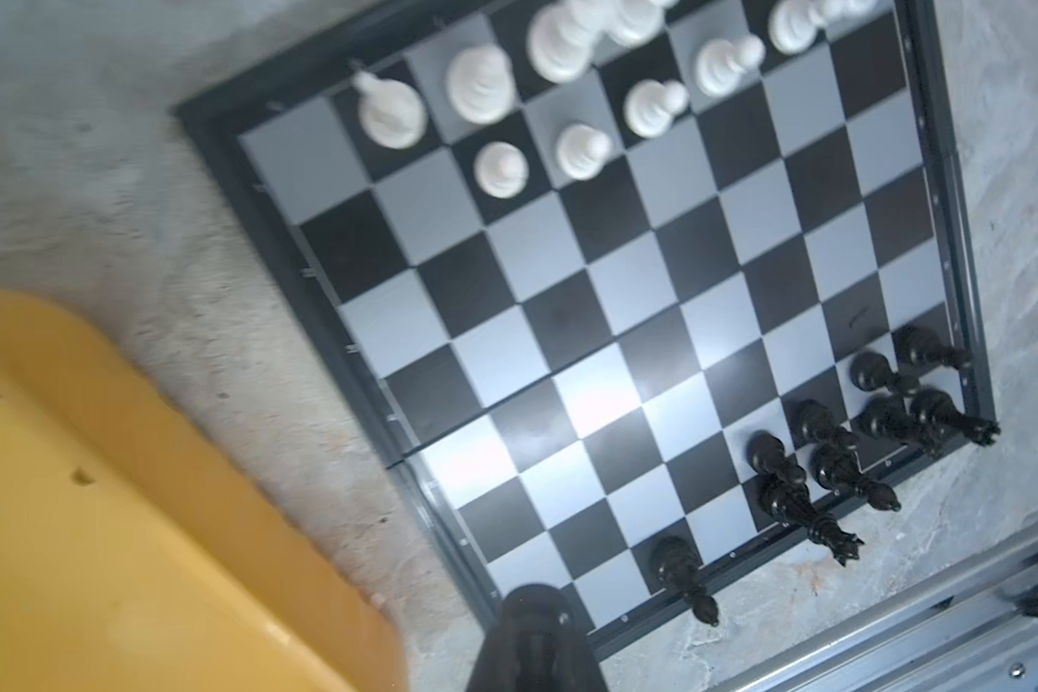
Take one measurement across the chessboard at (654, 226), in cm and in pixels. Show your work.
Actual size ≈ 24.7 cm
Opposite edges: (352, 405), (940, 58)
Apparent size = √((940 − 352)² + (405 − 58)²) = 683 px
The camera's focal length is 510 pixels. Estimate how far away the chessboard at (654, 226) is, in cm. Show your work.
Depth = focal length × actual size / apparent size = 510 × 24.7 / 683 = 18.4 cm
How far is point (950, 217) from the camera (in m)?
0.208
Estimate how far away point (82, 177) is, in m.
0.169
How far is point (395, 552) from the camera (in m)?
0.222
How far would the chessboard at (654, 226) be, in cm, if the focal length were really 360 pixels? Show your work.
Depth = focal length × actual size / apparent size = 360 × 24.7 / 683 = 13.0 cm
